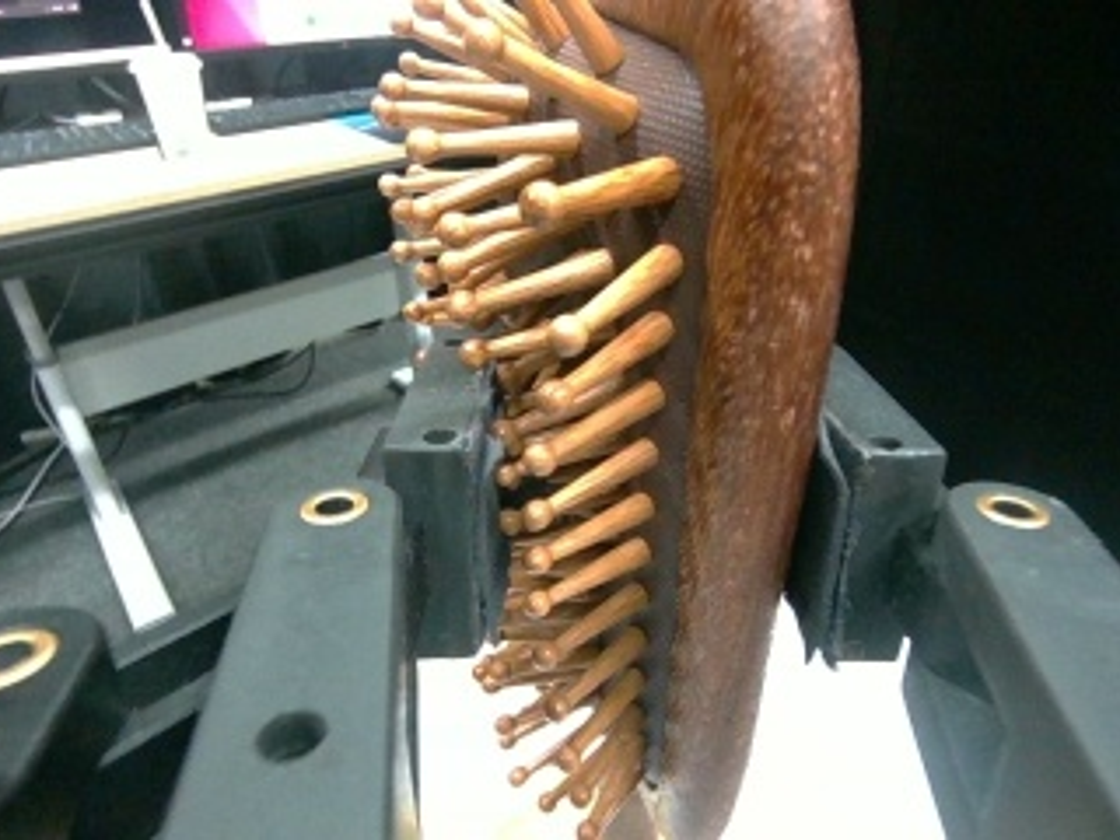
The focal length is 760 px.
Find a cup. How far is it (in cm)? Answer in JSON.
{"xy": [166, 71], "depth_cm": 103.3}
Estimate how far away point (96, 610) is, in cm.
136.3
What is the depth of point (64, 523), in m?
1.572
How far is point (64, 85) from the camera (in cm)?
127.1
